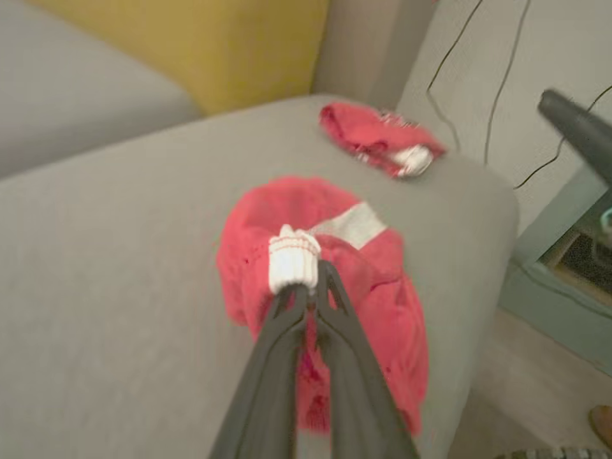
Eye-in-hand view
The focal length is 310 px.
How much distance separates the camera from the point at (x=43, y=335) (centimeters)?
19.5 centimeters
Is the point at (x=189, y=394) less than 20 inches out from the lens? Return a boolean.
true
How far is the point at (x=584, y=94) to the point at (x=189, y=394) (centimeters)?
98.4 centimeters
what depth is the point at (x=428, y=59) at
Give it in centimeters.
89.3 centimeters
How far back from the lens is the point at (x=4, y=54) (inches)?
19.7 inches
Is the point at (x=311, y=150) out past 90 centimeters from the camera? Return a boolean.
false
